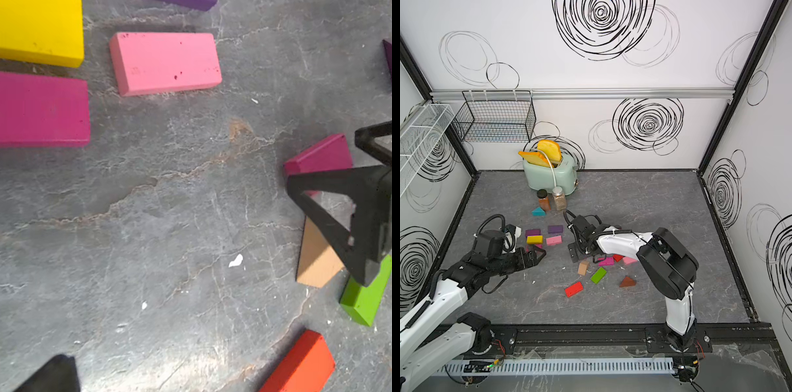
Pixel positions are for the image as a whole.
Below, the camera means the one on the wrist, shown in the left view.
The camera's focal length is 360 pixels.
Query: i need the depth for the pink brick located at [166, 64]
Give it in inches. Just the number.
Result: 7.8
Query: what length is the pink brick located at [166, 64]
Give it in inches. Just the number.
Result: 2.4
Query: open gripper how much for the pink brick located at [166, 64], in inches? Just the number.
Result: 1.2
